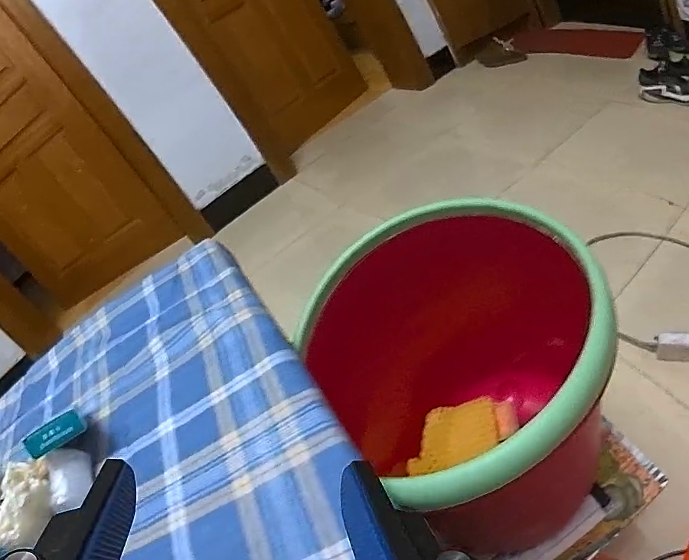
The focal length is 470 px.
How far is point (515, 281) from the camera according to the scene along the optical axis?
1.285 ft

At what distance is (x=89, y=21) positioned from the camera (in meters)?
1.398

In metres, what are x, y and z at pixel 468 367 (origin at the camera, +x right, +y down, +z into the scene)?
(0.131, 0.086, 0.477)

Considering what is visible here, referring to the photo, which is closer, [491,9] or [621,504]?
[621,504]

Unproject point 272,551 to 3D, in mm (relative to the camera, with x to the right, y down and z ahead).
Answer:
(-32, 135, 207)

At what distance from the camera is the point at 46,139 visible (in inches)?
66.64

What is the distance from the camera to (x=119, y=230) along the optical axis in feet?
6.564

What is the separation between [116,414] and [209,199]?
167.0 centimetres

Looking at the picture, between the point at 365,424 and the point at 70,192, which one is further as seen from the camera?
the point at 70,192

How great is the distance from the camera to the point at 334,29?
2351 mm

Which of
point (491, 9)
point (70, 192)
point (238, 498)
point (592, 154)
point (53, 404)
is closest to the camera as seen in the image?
point (238, 498)

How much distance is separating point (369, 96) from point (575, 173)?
146.6cm

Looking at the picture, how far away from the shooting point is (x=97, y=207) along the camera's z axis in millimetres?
1922

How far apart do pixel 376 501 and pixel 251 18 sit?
92.19 inches

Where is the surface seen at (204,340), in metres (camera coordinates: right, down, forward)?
(-0.115, 0.049, 0.374)

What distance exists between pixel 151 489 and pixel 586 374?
27.5cm

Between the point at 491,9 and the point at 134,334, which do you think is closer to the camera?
the point at 134,334

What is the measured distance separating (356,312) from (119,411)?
22.2 cm

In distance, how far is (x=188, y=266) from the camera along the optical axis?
489 millimetres

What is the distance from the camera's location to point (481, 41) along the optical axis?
88.74 inches

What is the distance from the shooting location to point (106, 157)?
1808mm

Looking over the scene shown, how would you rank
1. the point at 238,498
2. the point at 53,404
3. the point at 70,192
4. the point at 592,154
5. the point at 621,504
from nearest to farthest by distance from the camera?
the point at 238,498, the point at 621,504, the point at 53,404, the point at 592,154, the point at 70,192

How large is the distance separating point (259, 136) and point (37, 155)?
0.982m
